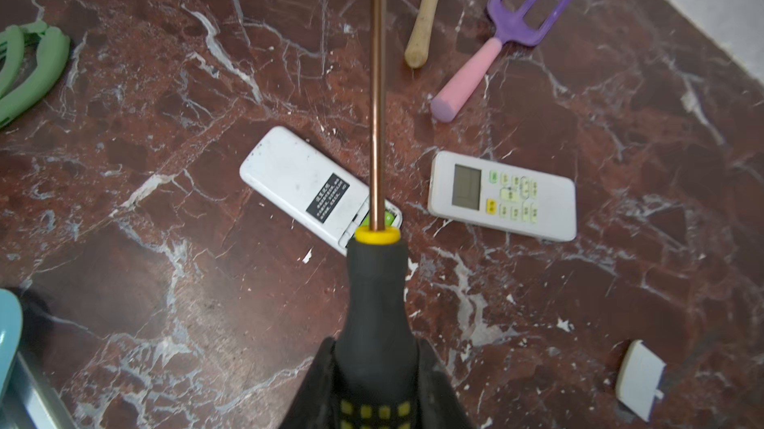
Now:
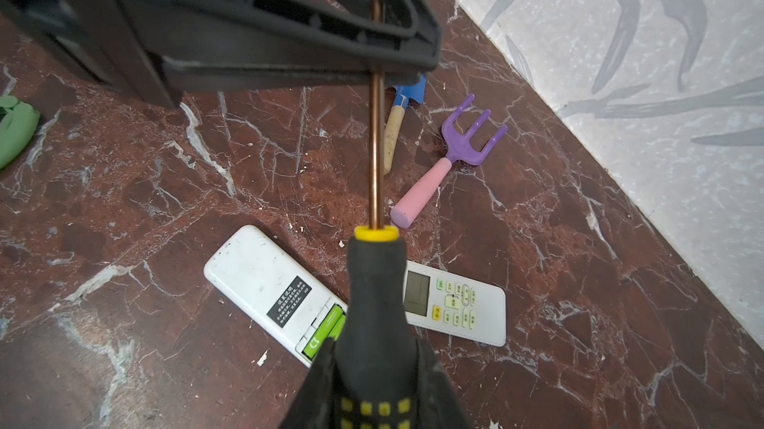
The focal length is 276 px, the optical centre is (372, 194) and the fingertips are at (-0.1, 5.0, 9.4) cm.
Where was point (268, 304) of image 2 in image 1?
[307, 201]
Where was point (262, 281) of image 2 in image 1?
[298, 179]
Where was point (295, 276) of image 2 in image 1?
[331, 174]
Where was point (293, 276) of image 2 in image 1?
[329, 173]
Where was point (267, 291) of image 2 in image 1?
[304, 188]
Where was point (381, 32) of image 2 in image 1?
out of view
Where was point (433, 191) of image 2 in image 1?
[478, 81]
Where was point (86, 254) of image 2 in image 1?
[132, 165]
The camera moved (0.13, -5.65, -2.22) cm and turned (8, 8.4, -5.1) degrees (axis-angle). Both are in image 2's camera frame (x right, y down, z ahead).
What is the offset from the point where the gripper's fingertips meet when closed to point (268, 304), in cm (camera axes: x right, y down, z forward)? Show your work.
In image 1: (307, 201)
Lens distortion: small, but non-square pixels can throw off triangulation
Estimated depth ≈ 22.9 cm
Right of the camera ≈ -8.6 cm
Down from the camera ≈ 8.6 cm
From the fingertips = (right, down, depth) - fingertips = (-8.6, 8.6, 22.9) - (-0.1, 5.0, 9.4) = (-8.5, 3.6, 13.5) cm
Between the fingers? no
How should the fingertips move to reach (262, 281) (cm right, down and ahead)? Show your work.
In image 1: (298, 179)
Lens distortion: small, but non-square pixels can throw off triangulation
Estimated depth ≈ 23.4 cm
Right of the camera ≈ -9.3 cm
Down from the camera ≈ 6.9 cm
From the fingertips = (right, down, depth) - fingertips = (-9.3, 6.9, 23.4) - (-0.1, 5.0, 9.4) = (-9.2, 1.9, 14.0) cm
Between the fingers? no
